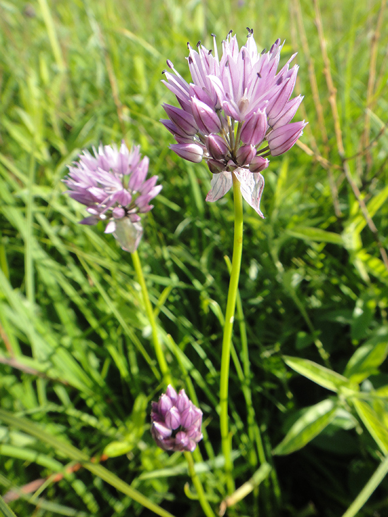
Comparing how far the broad green leaf seen at (317,373) and the thick green stem seen at (229,332) are from the camera, the nearer is the thick green stem.
The longest side of the flower bud seen at (284,137) is approximately 1.1 cm.
To grasp the pink-purple floret seen at (233,111), the gripper must open about 3.5 cm.
The physical width of the flower bud seen at (284,137) comes out to 0.6 cm.
